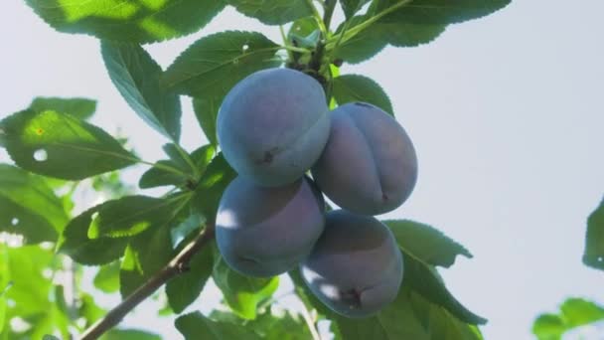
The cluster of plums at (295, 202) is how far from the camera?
44.4 centimetres
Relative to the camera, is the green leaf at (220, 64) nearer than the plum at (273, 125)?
nope
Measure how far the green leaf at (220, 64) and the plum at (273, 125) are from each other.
9.0 centimetres
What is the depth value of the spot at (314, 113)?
43.1 centimetres
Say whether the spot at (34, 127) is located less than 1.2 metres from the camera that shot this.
yep
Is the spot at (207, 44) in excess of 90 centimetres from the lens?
nope
